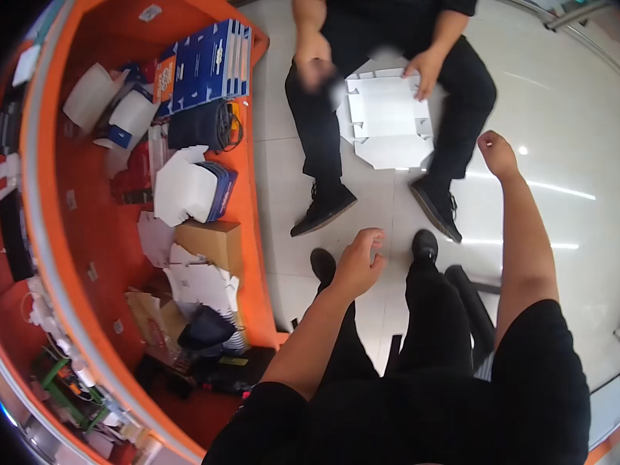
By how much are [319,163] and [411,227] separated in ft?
1.463

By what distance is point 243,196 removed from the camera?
0.829 m

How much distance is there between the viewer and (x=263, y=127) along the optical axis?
2.981 ft

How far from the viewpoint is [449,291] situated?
0.517 meters

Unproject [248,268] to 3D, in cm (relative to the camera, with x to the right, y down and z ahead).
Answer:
(-24.6, 14.2, 92.4)

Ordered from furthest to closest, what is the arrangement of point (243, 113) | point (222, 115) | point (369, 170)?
point (369, 170) > point (243, 113) > point (222, 115)

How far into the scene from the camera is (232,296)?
0.846m

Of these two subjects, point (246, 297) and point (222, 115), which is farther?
point (246, 297)

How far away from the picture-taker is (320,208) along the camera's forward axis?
885mm

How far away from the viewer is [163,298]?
0.907m

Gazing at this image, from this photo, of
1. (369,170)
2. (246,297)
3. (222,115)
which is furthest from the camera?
(246,297)

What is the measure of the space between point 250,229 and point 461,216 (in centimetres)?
79.5

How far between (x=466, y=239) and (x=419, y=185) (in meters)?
0.303

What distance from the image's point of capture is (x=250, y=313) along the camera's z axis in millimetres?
994

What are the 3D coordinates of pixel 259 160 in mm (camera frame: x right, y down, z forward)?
(-218, -306, 975)

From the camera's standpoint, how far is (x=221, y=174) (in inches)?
28.13

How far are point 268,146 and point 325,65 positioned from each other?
49.2 centimetres

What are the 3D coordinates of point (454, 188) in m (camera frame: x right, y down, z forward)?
(0.530, -0.168, 0.760)

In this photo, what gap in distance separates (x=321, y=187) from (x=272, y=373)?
2.228 ft

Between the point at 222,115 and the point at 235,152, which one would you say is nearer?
the point at 222,115

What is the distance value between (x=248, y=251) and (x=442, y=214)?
73.3 cm

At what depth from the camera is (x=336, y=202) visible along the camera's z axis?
2.871 ft
